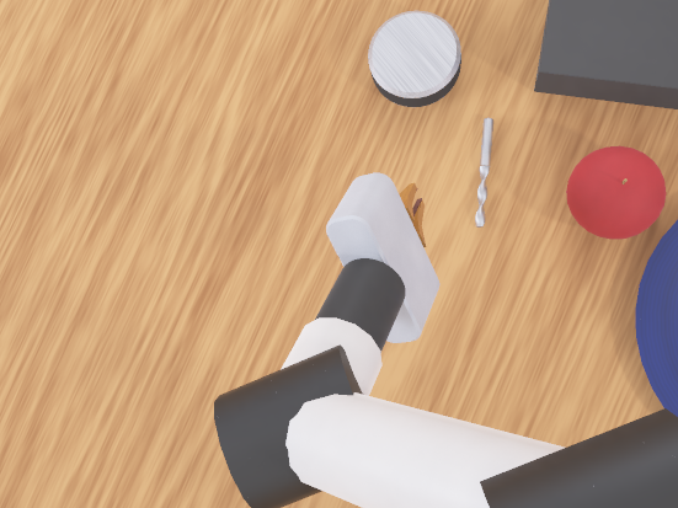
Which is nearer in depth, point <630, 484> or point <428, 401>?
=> point <630, 484>
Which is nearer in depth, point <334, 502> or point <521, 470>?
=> point <521, 470>
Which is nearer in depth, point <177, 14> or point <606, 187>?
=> point <606, 187>
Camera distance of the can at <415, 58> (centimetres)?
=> around 79 cm
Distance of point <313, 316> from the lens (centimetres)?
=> around 80 cm
